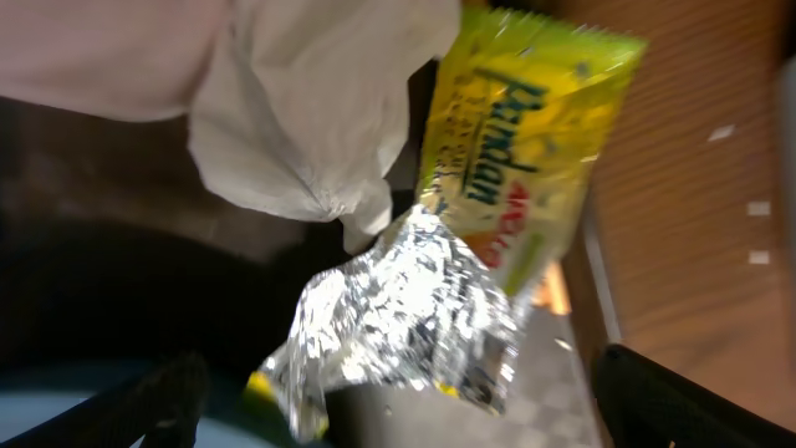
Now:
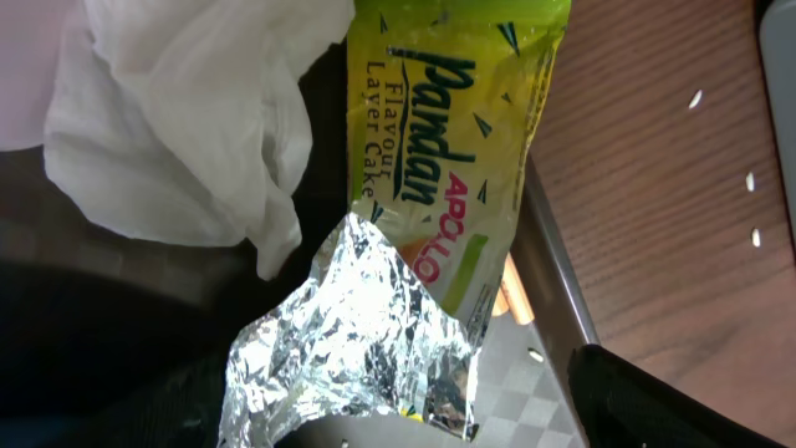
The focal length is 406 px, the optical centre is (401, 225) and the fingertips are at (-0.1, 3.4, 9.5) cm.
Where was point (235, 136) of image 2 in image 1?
[350, 129]
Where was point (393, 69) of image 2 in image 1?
[476, 86]
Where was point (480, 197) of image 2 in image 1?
[540, 203]
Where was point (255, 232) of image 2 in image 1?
[349, 211]
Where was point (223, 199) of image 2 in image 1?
[328, 181]
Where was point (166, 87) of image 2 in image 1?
[297, 82]
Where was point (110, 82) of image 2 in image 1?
[248, 75]
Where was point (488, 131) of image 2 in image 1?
[553, 148]
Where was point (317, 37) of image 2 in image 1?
[427, 51]
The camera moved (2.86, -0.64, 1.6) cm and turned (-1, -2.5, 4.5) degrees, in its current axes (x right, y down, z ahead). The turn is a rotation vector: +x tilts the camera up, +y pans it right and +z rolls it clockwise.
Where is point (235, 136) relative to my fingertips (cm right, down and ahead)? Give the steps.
In image 1: (350, 129)
Lens distortion: small
Without the rotation = (350, 129) rotated by (1, 2.5, -4.5) degrees = (360, 126)
Shift in x = 360 - 235 = 125 px
Pixels from centre = 360 - 401 = -41 px
Depth = (focal length × move right - pixels from centre × move ahead) / shift = (406 × 2.86 - (-41) × 1.6) / 125 = (1161.16 - (-65.6)) / 125 = 1226.76 / 125 = 9.8 cm
Right of the camera = (x - centre x) × depth / focal length = (235 - 401) × 9.8 / 406 = -4.0 cm
Down from the camera = (y - centre y) × depth / focal length = (136 - 225) × 9.8 / 406 = -2.1 cm
Offset = (right, down, depth) - fingertips = (-4.0, -2.1, 9.8) - (-0.1, 3.4, 9.5) = (-3.9, -5.5, 0.3) cm
Between the fingers? no
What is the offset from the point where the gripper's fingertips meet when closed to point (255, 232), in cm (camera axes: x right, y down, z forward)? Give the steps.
In image 1: (349, 211)
Lens distortion: small
Without the rotation = (349, 211) rotated by (1, 2.5, -4.5) degrees = (366, 207)
Shift in x = 366 - 255 = 111 px
Pixels from centre = 366 - 401 = -35 px
Depth = (focal length × move right - pixels from centre × move ahead) / shift = (406 × 2.86 - (-35) × 1.6) / 111 = (1161.16 - (-56)) / 111 = 1217.16 / 111 = 11.0 cm
Right of the camera = (x - centre x) × depth / focal length = (255 - 401) × 11.0 / 406 = -4.0 cm
Down from the camera = (y - centre y) × depth / focal length = (232 - 225) × 11.0 / 406 = 0.2 cm
Offset = (right, down, depth) - fingertips = (-4.0, 0.2, 11.0) - (-0.1, 3.4, 9.5) = (-3.9, -3.2, 1.5) cm
Between the fingers? no
